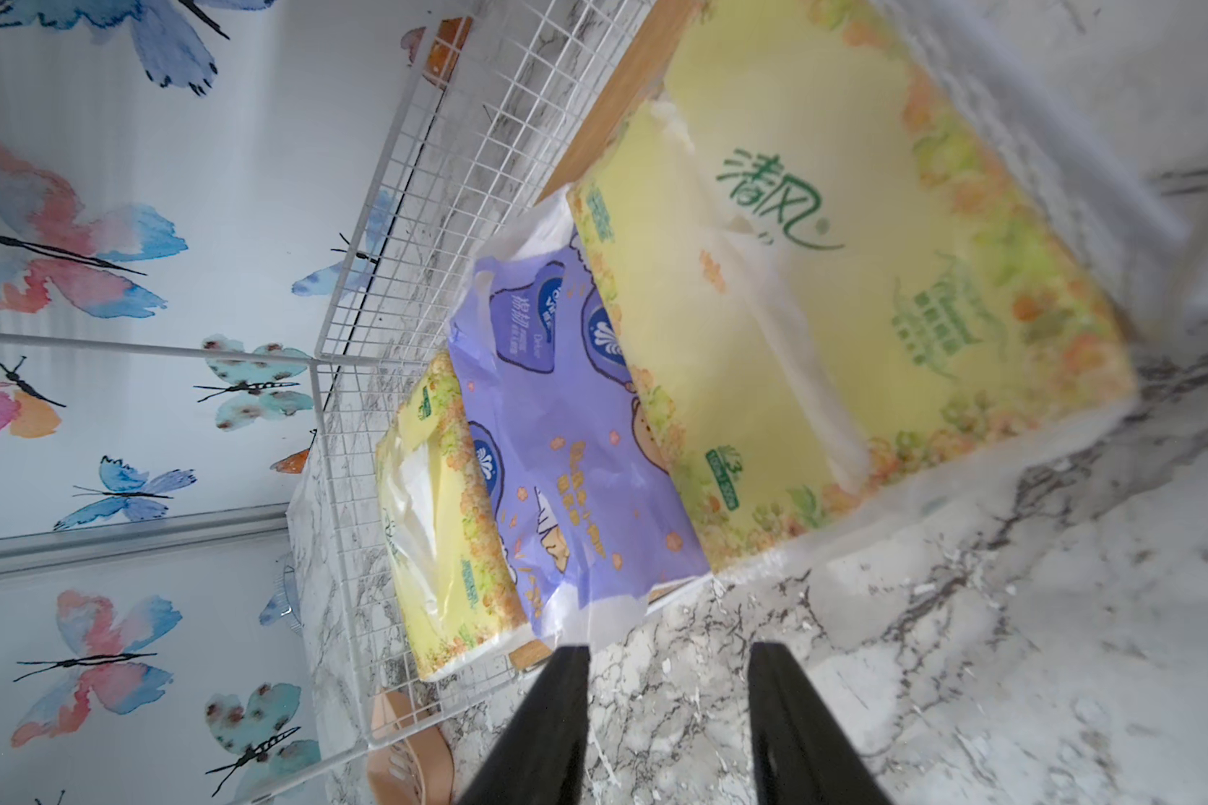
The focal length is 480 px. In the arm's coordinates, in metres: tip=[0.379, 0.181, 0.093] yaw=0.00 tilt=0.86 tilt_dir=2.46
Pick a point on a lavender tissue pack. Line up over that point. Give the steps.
Lavender tissue pack: pixel (597, 535)
Going straight down, the gripper lands at: (836, 577)
Error right in the image ≈ -0.034 m
Error up in the image ≈ 0.019 m
Image right, in the arm's axes = (cos(yaw), sin(yaw)) = (cos(0.00), sin(0.00)) = (1.000, 0.000)
Image up, in the arm's axes = (-sin(yaw), cos(yaw)) = (0.000, 1.000)
Move = error right * image right + error up * image up = -0.034 * (1.000, 0.000) + 0.019 * (0.000, 1.000) = (-0.034, 0.019) m
Target = tip + move = (0.379, 0.181) + (-0.034, 0.019) = (0.345, 0.200) m
Distance to move = sqrt((-0.034)^2 + 0.019^2) = 0.039 m
Lined up to begin with (within 0.02 m)? 0.039 >= 0.02, so no
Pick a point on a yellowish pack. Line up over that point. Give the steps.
Yellowish pack: pixel (866, 330)
Going straight down, the gripper lands at: (836, 577)
Error right in the image ≈ 0.031 m
Error up in the image ≈ 0.064 m
Image right, in the arm's axes = (cos(yaw), sin(yaw)) = (cos(0.00), sin(0.00)) = (1.000, 0.000)
Image up, in the arm's axes = (-sin(yaw), cos(yaw)) = (0.000, 1.000)
Move = error right * image right + error up * image up = 0.031 * (1.000, 0.000) + 0.064 * (0.000, 1.000) = (0.031, 0.064) m
Target = tip + move = (0.379, 0.181) + (0.031, 0.064) = (0.410, 0.245) m
Distance to move = sqrt(0.031^2 + 0.064^2) = 0.071 m
Lined up to begin with (within 0.02 m)? 0.071 >= 0.02, so no
